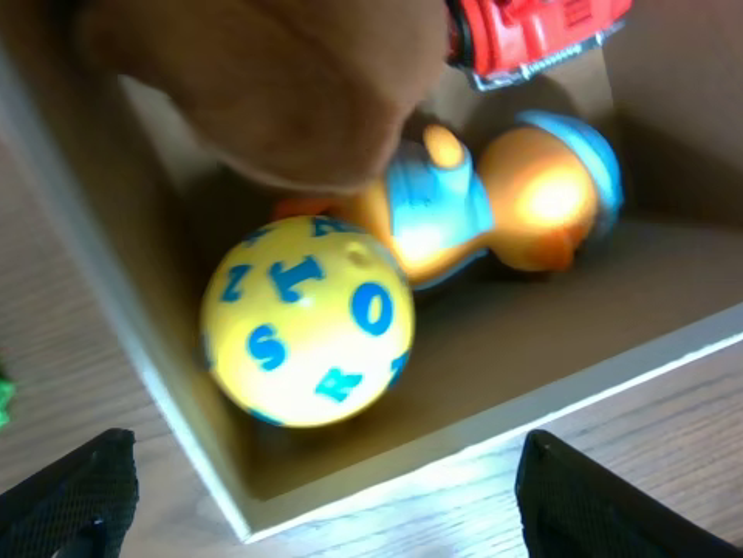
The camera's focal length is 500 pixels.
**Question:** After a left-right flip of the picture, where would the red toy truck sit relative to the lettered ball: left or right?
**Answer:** Left.

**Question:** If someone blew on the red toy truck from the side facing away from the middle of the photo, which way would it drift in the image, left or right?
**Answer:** Left.

